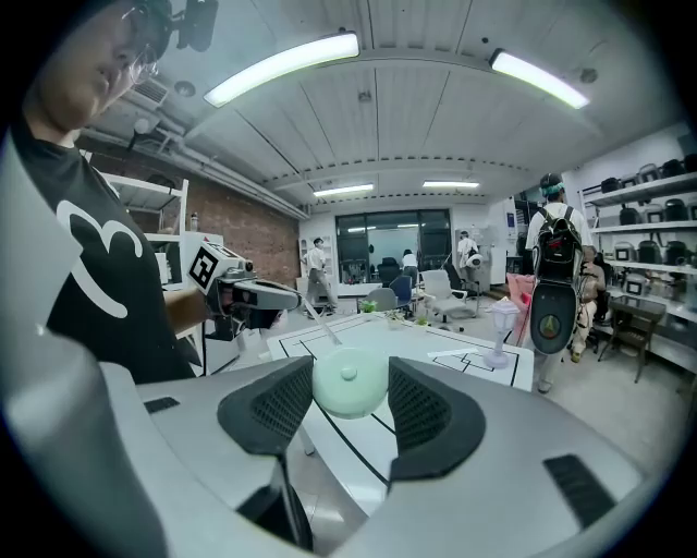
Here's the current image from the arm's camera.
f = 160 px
closer one (pixel [438, 160], pixel [433, 140]): Pixel [433, 140].
farther item, pixel [394, 254] vs pixel [204, 208]: Pixel [394, 254].
depth reading for pixel [296, 130]: 172 cm.
pixel [214, 201] → pixel [438, 160] length: 393 cm.
Euclidean pixel [464, 305]–pixel [296, 130]: 333 cm.
range pixel [433, 140] to pixel [394, 254]: 311 cm.
pixel [464, 305] depth value: 198 cm.
